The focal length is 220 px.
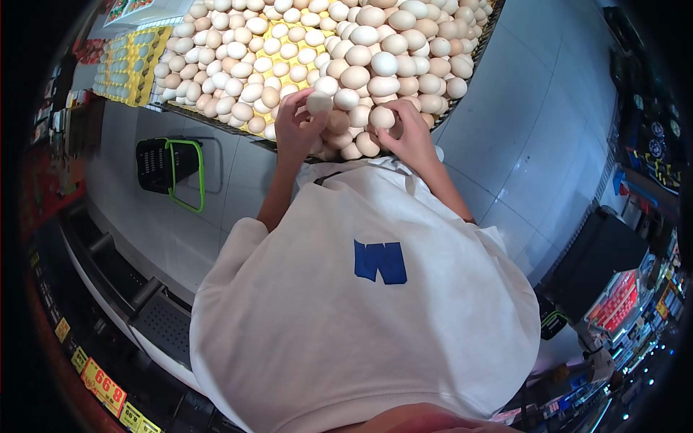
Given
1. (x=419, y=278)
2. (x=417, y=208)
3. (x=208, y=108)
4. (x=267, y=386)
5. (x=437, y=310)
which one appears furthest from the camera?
(x=208, y=108)

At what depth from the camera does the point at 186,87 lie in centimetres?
34.7

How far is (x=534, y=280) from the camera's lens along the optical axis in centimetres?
166.3

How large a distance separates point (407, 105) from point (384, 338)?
31.1 centimetres

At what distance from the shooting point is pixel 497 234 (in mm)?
346

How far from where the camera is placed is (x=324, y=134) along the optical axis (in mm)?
420

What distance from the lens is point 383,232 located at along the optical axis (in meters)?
0.236

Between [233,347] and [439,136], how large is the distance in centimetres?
136.7

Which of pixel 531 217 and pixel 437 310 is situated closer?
pixel 437 310

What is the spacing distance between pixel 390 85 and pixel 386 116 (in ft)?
0.198

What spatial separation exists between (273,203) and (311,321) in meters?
0.253

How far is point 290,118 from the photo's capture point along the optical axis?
29.8 centimetres

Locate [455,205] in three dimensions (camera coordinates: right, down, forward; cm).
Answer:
(17.2, -2.8, 35.8)

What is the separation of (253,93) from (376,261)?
439mm

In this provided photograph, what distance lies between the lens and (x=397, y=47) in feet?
0.910

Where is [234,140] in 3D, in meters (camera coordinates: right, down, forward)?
(-0.831, -0.544, 1.259)

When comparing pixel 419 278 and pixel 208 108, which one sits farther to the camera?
pixel 208 108

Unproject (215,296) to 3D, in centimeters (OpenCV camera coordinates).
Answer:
(-14.1, 7.5, 17.8)

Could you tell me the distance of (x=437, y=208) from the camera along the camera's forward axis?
0.280 m

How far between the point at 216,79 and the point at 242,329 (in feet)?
1.735

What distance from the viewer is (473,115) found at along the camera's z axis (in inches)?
43.70

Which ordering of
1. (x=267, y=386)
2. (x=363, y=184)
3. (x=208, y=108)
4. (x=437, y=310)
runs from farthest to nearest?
(x=208, y=108) → (x=363, y=184) → (x=437, y=310) → (x=267, y=386)

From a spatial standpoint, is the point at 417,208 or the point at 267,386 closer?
the point at 267,386
